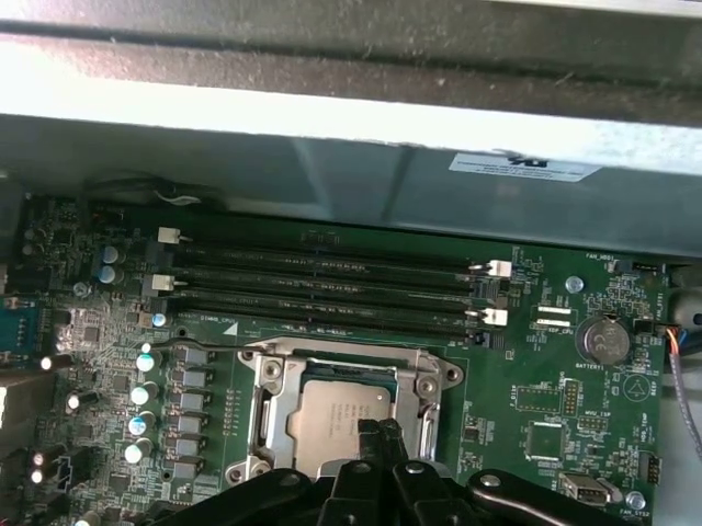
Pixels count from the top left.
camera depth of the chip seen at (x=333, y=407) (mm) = 189
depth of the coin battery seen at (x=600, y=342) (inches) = 7.5
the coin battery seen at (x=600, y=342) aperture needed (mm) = 23
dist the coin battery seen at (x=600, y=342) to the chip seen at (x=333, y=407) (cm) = 12.1
